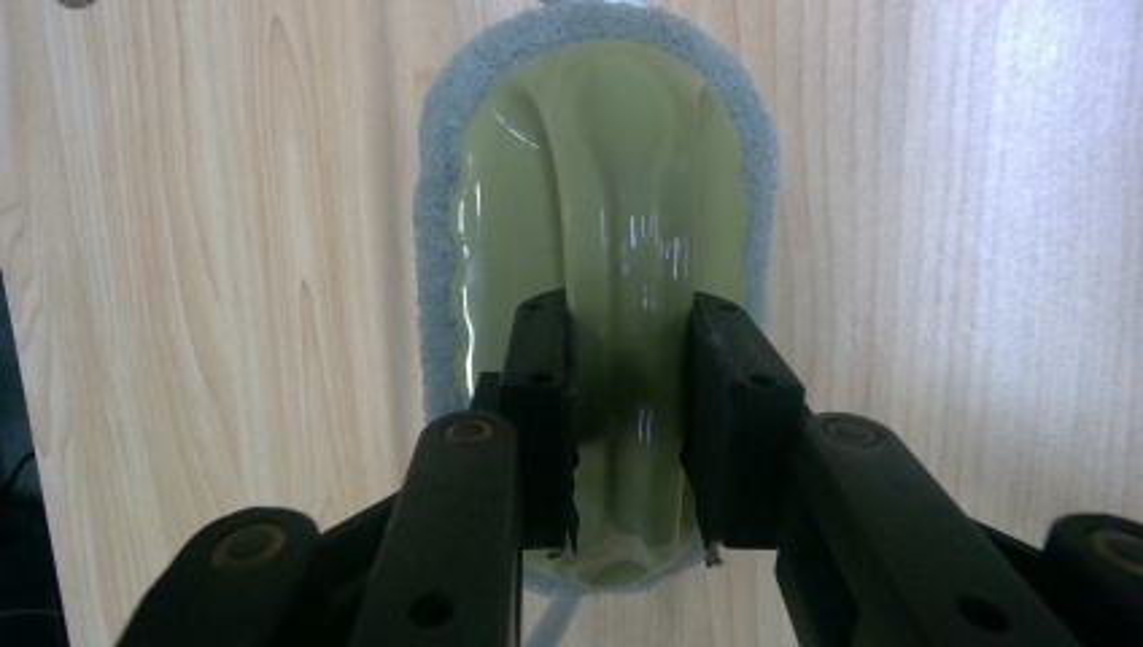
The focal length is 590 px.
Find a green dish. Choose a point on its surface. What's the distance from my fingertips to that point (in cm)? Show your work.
Where the fingertips would meet: pixel (621, 362), depth ~ 11.4 cm
Green dish: pixel (602, 195), depth ~ 9.6 cm
Ahead = object depth - fingertip depth = 9.6 - 11.4 = -1.8 cm
Right of the fingertips ~ -0.5 cm
Down from the fingertips ~ -2.8 cm
Straight-line distance = sqrt(ahead**2 + right**2 + down**2) = sqrt((-1.8)**2 + (-0.5)**2 + (-2.8)**2) = 3.4 cm
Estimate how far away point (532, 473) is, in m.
0.079
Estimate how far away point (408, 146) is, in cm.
20.4
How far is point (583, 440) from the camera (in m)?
0.098
